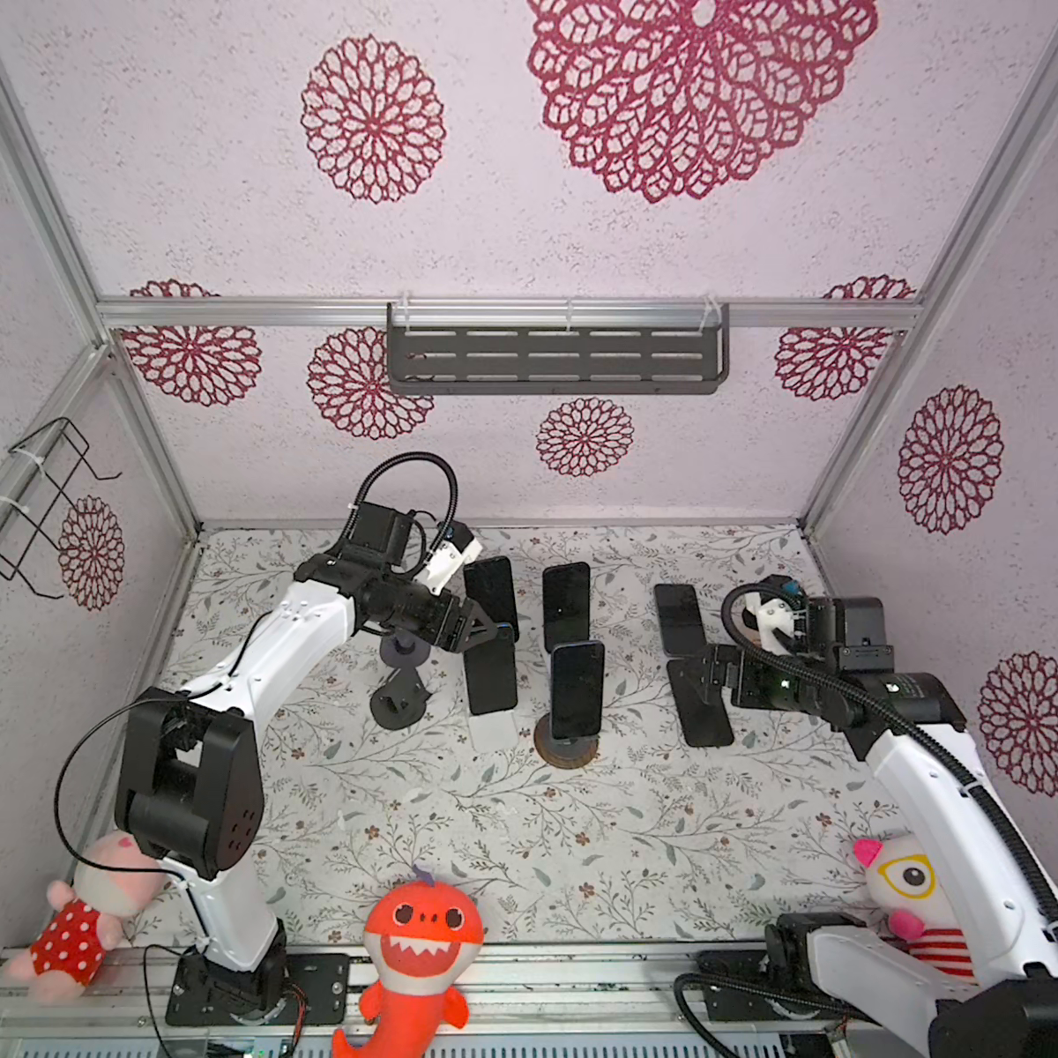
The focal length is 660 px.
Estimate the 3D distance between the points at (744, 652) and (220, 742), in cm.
52.5
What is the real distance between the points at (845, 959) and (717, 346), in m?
0.773
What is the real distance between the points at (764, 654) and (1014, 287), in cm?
58.4
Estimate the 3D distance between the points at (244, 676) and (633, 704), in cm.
65.3
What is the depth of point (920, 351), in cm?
97.9
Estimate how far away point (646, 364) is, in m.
0.955
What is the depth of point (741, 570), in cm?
117.1
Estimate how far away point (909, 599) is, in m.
1.025
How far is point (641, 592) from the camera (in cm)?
113.8
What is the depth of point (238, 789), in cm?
48.2
